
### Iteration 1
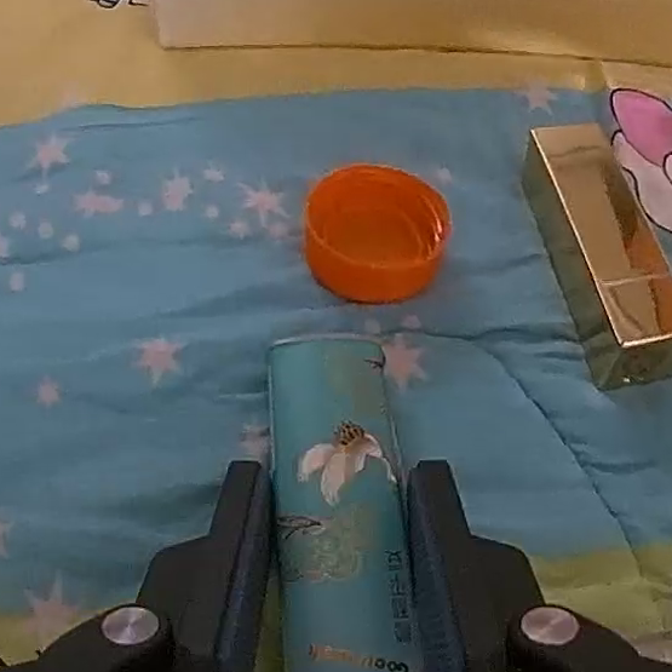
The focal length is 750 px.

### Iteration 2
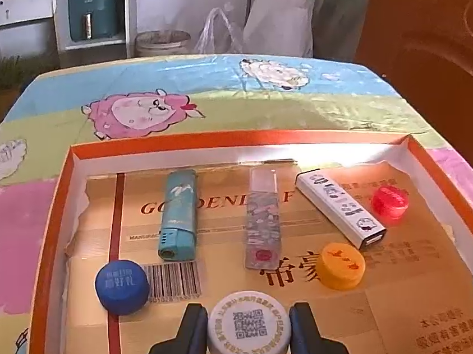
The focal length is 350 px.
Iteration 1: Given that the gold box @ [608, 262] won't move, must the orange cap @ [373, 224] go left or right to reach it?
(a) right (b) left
(a) right
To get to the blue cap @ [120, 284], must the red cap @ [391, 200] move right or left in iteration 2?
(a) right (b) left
(b) left
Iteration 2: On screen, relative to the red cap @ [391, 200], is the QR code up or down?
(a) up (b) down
(b) down
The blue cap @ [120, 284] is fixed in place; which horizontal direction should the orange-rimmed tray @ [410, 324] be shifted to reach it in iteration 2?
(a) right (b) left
(b) left
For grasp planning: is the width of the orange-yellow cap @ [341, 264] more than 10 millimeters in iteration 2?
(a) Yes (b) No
(a) Yes
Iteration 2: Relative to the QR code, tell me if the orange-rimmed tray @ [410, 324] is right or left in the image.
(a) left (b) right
(b) right
